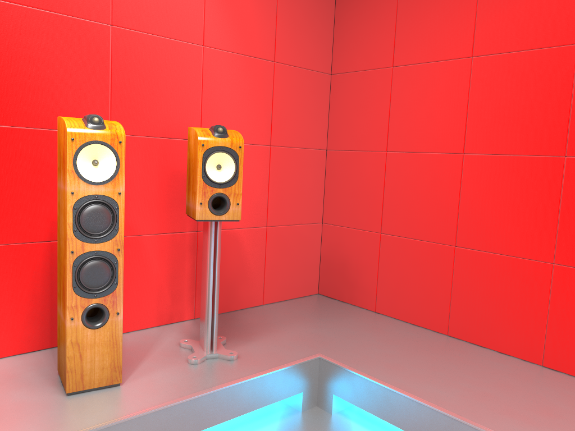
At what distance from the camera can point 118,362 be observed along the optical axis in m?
1.95

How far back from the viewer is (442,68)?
272 centimetres

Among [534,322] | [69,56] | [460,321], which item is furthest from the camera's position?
[460,321]

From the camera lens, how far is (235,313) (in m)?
2.95

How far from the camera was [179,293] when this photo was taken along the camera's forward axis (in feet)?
8.95

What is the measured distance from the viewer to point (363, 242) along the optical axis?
10.4 ft

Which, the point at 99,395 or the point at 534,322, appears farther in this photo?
the point at 534,322

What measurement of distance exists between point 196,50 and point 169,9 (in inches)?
9.3

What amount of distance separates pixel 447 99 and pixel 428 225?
0.70 m

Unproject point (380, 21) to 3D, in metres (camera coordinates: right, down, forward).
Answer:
(0.56, -1.17, 3.01)

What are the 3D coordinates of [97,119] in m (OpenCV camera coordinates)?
(-0.69, -0.35, 1.81)

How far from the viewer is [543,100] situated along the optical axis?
92.0 inches

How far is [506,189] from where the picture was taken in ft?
8.14

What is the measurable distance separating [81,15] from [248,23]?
946 millimetres

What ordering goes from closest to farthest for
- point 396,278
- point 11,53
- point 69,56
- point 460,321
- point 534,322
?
1. point 11,53
2. point 69,56
3. point 534,322
4. point 460,321
5. point 396,278

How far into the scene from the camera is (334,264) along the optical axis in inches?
132

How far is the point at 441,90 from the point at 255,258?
145 centimetres

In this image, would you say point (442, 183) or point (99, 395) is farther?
point (442, 183)

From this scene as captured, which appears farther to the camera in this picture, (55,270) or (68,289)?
(55,270)

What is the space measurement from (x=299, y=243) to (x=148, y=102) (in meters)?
1.35

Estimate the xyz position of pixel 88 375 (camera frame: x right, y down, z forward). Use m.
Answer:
(-0.76, 0.61, 1.89)

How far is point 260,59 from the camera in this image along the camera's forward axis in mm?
2917

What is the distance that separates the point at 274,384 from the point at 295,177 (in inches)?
56.2
